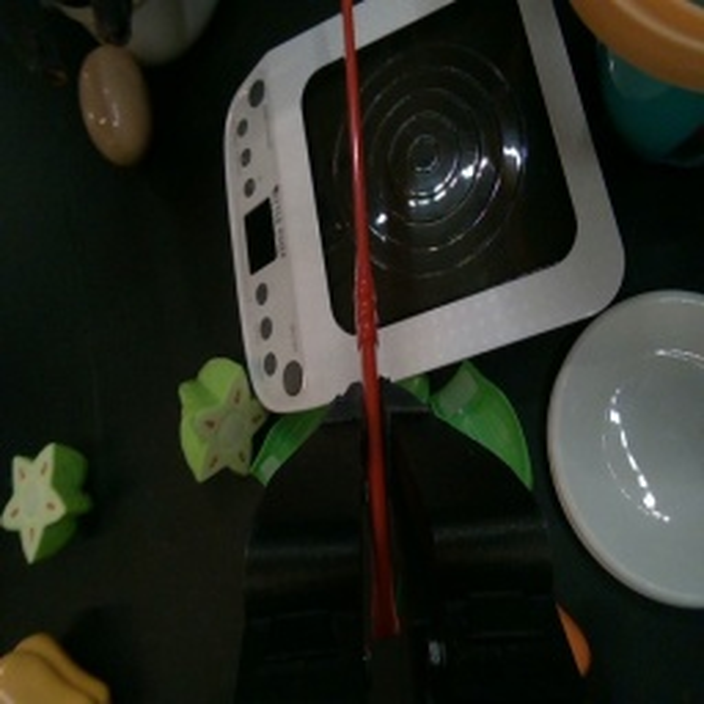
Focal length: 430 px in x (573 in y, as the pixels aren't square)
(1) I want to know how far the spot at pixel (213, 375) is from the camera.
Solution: The camera is 218 millimetres from the spot at pixel (213, 375).
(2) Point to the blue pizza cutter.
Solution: I can't spot any blue pizza cutter.
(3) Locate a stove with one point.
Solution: (441, 193)
